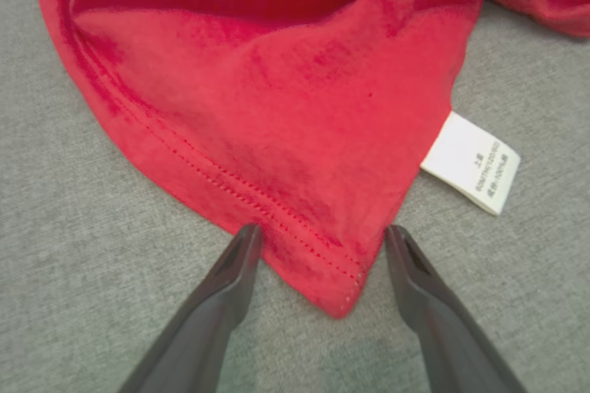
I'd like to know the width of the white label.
about 3.1 cm
